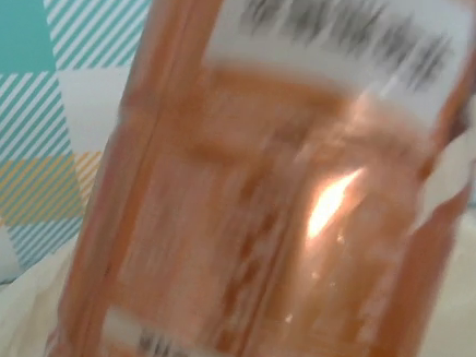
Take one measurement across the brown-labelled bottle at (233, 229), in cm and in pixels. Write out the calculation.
Physical span ≈ 5.7 cm
Edge pixels: (94, 187), (437, 291)
Apparent span = √((437 − 94)² + (291 − 187)²) = 358 px
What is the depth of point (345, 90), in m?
0.055
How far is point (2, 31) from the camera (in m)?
0.335
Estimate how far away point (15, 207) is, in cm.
46.1
